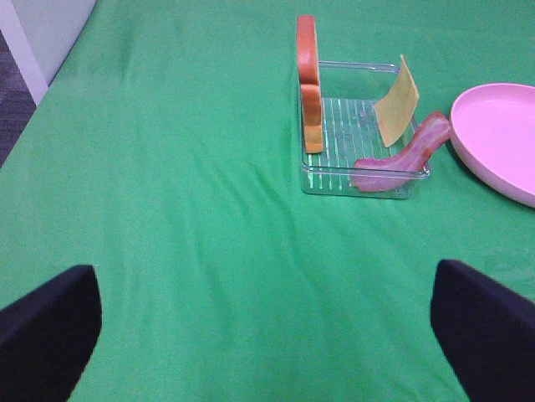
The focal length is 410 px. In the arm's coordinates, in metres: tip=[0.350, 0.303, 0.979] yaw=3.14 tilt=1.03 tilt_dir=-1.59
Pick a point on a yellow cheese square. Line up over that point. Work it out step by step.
Yellow cheese square: at (397, 105)
Where the gripper would land: below the picture
Error right in the picture ≈ 0.174 m
Error up in the picture ≈ 0.344 m
Picture right, in the arm's axes = (cos(yaw), sin(yaw)) = (cos(3.14), sin(3.14)) = (-1.000, 0.002)
Picture up, in the arm's axes = (-sin(yaw), cos(yaw)) = (-0.002, -1.000)
Move = error right * picture right + error up * picture up = 0.174 * (-1.000, 0.002) + 0.344 * (-0.002, -1.000) = (-0.175, -0.344) m
Goal = tip + move = (0.350, 0.303) + (-0.175, -0.344) = (0.175, -0.041) m
Distance to move = sqrt((-0.175)^2 + (-0.344)^2) = 0.386 m
Lined up before moving (within 0.02 m)? 0.386 >= 0.02, so no
